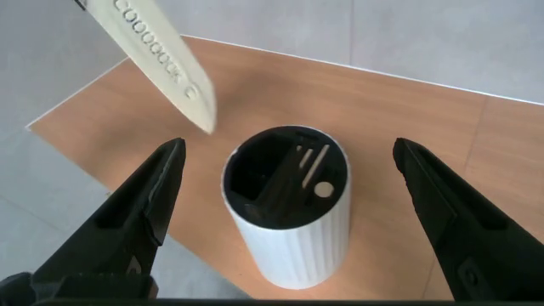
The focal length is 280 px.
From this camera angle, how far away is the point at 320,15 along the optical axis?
0.68 m

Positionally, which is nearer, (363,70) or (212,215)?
(212,215)

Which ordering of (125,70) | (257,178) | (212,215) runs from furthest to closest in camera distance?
1. (125,70)
2. (212,215)
3. (257,178)

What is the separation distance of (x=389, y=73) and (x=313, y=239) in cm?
54.2

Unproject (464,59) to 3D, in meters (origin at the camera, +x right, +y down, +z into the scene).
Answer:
(0.400, -0.192, 0.572)

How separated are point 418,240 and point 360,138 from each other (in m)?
0.24

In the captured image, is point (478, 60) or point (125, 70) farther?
point (125, 70)

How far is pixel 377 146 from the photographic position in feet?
1.91

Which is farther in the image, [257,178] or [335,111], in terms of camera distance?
[335,111]

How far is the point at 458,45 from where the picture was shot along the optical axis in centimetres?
56.1

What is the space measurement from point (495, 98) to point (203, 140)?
2.164 ft

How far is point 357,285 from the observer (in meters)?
0.41

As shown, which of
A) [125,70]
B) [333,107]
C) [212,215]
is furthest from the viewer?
[125,70]

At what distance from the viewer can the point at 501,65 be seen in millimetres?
544

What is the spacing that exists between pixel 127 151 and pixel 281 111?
40.2cm

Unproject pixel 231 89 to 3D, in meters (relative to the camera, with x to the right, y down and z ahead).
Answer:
(-0.115, -0.178, 0.796)

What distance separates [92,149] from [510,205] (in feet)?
3.02

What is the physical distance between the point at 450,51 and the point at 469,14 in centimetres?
7.8

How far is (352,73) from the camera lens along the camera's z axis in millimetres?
741

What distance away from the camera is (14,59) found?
2.567 feet

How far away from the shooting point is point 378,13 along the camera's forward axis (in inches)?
23.70

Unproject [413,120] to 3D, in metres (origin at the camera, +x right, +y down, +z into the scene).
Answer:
(0.308, -0.068, 0.602)

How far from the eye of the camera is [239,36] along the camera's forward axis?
876 mm
